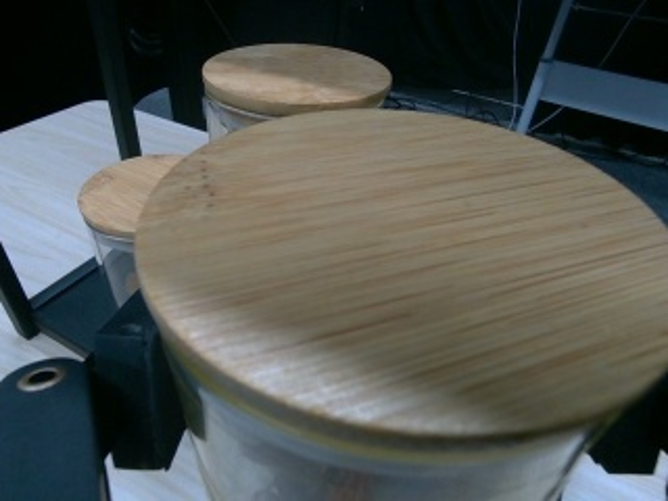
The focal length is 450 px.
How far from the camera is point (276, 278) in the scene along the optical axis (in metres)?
0.06

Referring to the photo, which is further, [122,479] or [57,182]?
[57,182]

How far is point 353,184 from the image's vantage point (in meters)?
0.08

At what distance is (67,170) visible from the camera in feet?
1.36

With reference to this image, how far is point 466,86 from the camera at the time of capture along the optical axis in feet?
6.69

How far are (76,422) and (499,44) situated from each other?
2.11 metres

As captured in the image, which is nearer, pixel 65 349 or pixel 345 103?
pixel 345 103

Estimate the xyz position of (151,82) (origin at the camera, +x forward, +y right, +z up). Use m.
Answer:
(1.551, -0.633, 0.583)

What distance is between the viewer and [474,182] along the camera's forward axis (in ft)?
0.27

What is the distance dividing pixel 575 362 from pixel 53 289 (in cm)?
29.8

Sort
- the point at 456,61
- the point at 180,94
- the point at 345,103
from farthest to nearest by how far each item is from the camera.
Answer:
the point at 456,61 > the point at 180,94 > the point at 345,103

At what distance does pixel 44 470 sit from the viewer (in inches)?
2.09

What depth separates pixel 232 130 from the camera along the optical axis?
149 mm

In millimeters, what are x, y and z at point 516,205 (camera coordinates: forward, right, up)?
(78, 31, 8)

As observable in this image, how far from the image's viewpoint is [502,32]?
1.82 metres

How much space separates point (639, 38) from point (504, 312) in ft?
6.50

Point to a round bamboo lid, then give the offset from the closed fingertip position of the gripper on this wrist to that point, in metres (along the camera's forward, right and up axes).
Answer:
(416, 274), offset (-0.049, 0.005, 0.005)

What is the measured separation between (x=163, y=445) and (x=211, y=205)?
4.3 centimetres
